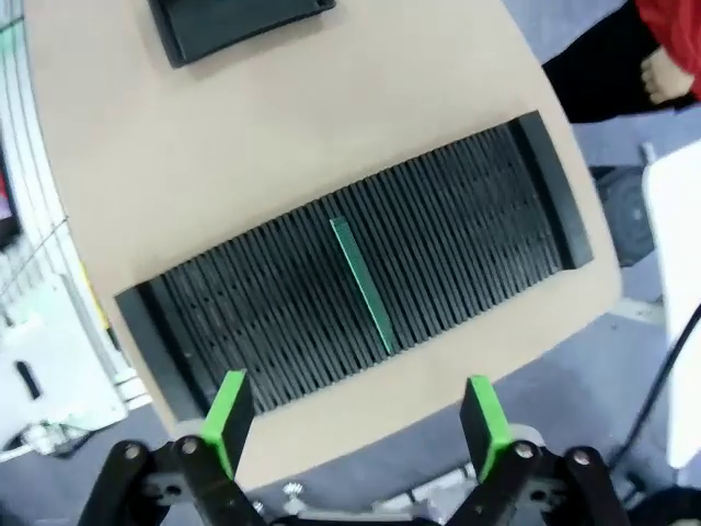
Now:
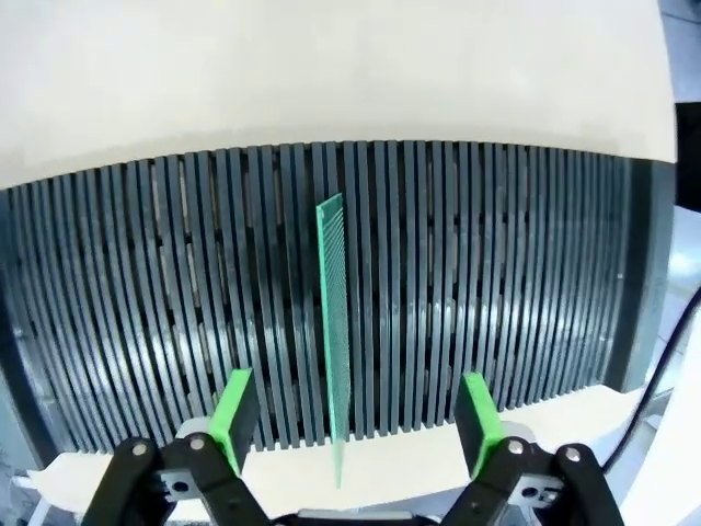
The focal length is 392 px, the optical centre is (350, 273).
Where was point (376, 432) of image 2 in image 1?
[415, 344]
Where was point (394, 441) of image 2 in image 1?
[435, 353]
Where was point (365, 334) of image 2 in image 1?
[385, 285]
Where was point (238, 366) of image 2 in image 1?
[323, 327]
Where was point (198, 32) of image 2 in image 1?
[239, 161]
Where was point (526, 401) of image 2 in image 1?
[508, 298]
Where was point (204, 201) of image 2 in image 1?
[278, 244]
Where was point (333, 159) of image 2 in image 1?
[333, 201]
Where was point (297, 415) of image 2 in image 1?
[366, 347]
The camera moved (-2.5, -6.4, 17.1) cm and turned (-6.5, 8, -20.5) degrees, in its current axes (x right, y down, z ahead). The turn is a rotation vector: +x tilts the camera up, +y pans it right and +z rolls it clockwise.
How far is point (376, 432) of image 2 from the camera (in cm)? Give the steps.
Match in image 1: (415, 344)
Lens distortion: too large to triangulate
Depth ~ 24.5 cm
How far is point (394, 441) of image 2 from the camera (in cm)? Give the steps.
Match in image 1: (435, 353)
Lens distortion: too large to triangulate
Depth ~ 26.6 cm
